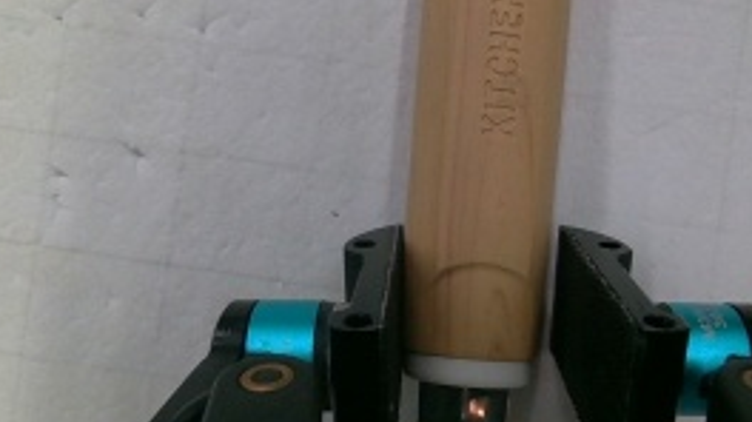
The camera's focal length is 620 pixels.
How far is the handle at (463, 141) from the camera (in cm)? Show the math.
Actual size ≈ 2.0 cm
Edge pixels: (413, 138), (555, 149)
Size in pixels = √((555 - 413)² + (149 - 138)²) = 142 px
Depth = focal length · actual size / size in pixels = 620 · 2.0 / 142 = 8.7 cm
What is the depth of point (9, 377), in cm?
11.0
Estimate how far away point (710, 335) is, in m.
0.071
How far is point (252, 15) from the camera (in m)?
0.110
